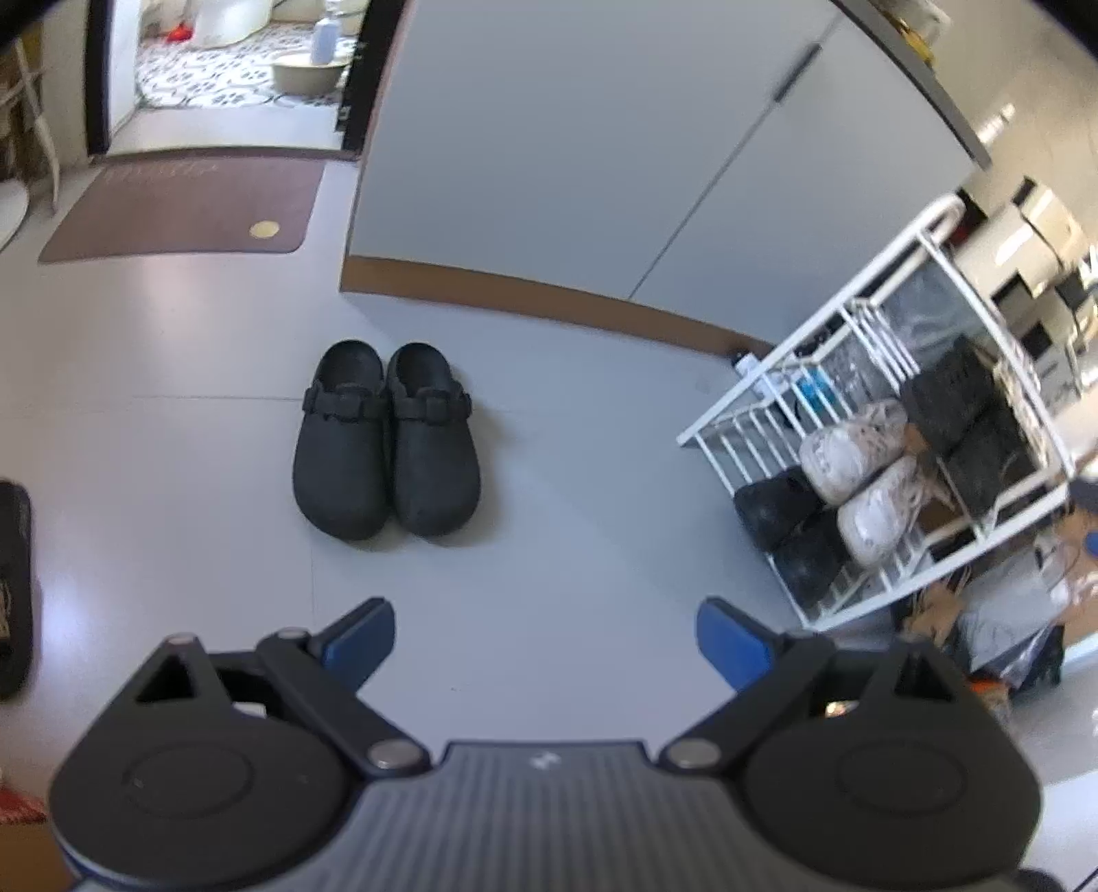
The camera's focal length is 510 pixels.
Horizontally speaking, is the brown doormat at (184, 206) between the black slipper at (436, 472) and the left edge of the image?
Yes
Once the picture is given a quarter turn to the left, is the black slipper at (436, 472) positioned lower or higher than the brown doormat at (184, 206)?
Higher
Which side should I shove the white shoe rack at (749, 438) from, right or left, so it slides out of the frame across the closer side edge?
Left
